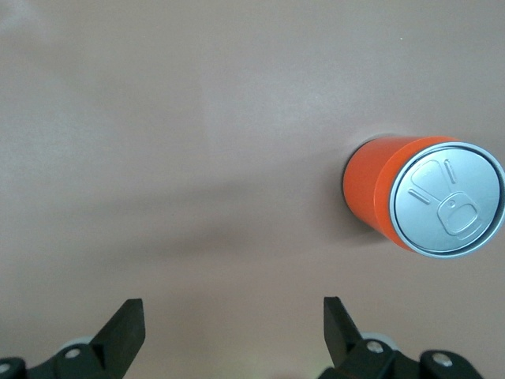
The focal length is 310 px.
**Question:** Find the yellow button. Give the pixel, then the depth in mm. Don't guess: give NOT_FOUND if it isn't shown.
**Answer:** NOT_FOUND

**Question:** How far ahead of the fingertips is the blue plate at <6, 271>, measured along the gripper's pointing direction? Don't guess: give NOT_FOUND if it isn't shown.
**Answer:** NOT_FOUND

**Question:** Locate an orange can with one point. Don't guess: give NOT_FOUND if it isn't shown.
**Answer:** <422, 201>

